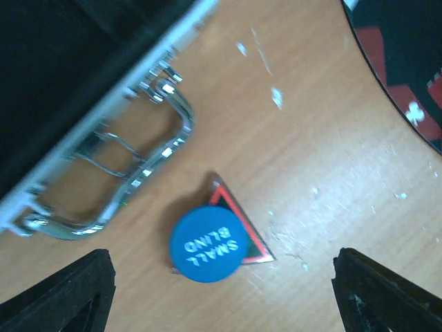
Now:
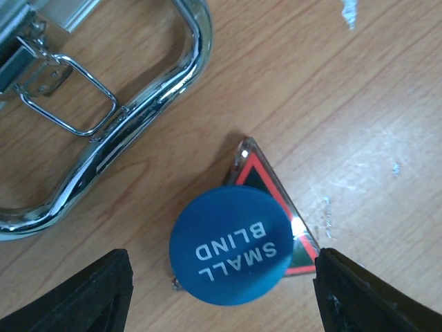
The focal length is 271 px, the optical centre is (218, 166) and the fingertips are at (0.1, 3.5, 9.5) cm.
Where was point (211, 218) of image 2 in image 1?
[195, 225]
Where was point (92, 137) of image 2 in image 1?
[124, 178]
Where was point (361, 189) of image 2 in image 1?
[294, 206]
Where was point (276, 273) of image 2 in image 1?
[237, 261]
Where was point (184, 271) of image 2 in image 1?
[177, 258]
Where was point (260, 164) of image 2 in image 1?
[224, 192]
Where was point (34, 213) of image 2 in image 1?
[90, 224]
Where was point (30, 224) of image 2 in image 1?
[87, 230]
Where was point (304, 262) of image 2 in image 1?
[255, 255]
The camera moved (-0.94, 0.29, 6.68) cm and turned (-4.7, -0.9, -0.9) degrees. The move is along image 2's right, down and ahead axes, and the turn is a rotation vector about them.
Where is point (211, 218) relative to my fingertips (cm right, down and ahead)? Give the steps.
Match in image 1: (195, 225)
Lens distortion: small
With the camera's turn undone = (195, 225) rotated by (4.7, 0.9, 0.9) degrees = (199, 202)
Disparity in y = 202 − 218 = -16 px
Pixels from centre = 202 − 166 = 36 px
Depth = (focal length × move down − pixels from centre × move ahead) ÷ disparity = (271 × 0.29 − 36 × 6.68) ÷ (-16) = (78.59 − 240.48) ÷ (-16) = -161.89 ÷ (-16) = 10.1 cm
Right of the camera = (x − centre x) × depth ÷ focal length = (211 − 218) × 10.1 ÷ 271 = -0.3 cm
Down from the camera = (y − centre y) × depth ÷ focal length = (218 − 166) × 10.1 ÷ 271 = 1.9 cm
Offset = (right, down, depth) − fingertips = (-0.3, 1.9, 10.1) − (0.1, 3.5, 9.5) = (-0.4, -1.6, 0.6) cm
If I closed now, would that point be between the fingertips? maybe
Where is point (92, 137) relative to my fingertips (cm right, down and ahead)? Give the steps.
Match in image 1: (124, 178)
Lens distortion: small
With the camera's turn undone = (124, 178) rotated by (4.7, 0.9, 0.9) degrees = (129, 154)
Disparity in x = 129 − 92 = 37 px
Pixels from centre = 129 − 218 = -89 px
Depth = (focal length × move right − pixels from centre × move ahead) ÷ disparity = (271 × (-0.94) − (-89) × 6.68) ÷ 37 = (-254.74 − (-594.52)) ÷ 37 = 339.78 ÷ 37 = 9.2 cm
Right of the camera = (x − centre x) × depth ÷ focal length = (92 − 218) × 9.2 ÷ 271 = -4.3 cm
Down from the camera = (y − centre y) × depth ÷ focal length = (137 − 166) × 9.2 ÷ 271 = -1.0 cm
Offset = (right, down, depth) − fingertips = (-4.3, -1.0, 9.2) − (0.1, 3.5, 9.5) = (-4.4, -4.5, -0.3) cm
If I closed now, would that point be between the fingertips? no
